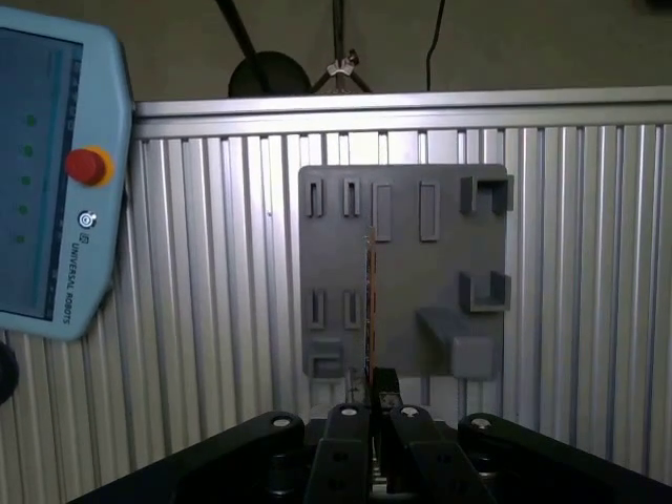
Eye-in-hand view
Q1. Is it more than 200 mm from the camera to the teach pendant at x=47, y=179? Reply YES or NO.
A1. YES

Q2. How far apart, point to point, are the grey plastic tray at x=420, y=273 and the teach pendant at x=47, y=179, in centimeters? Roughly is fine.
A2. Roughly 37 cm

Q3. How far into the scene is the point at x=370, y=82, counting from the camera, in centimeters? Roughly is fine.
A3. Roughly 125 cm

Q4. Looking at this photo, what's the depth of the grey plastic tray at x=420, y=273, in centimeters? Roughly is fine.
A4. Roughly 42 cm

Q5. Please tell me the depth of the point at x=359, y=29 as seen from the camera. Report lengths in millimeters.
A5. Roughly 1233 mm

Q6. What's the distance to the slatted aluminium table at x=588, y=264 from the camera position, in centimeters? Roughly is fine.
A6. Roughly 42 cm

